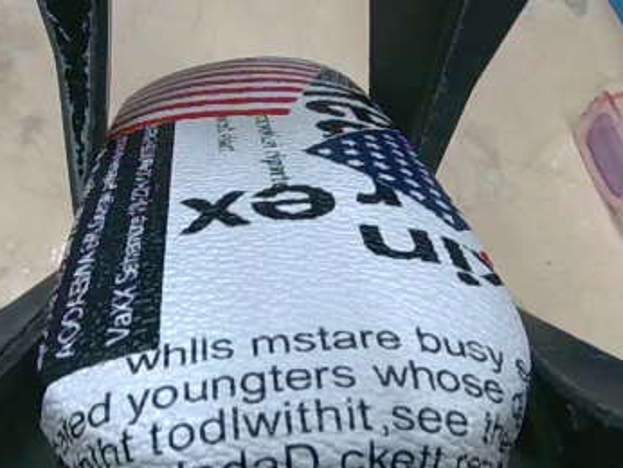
shallower of the spot at pixel (343, 15) and the spot at pixel (98, 326): the spot at pixel (98, 326)
extra camera distance the spot at pixel (179, 101) compared to the spot at pixel (393, 447): 5.8 cm
viewer distance to the spot at pixel (530, 164): 44.0 cm
the spot at pixel (598, 240) observed depth: 42.0 cm
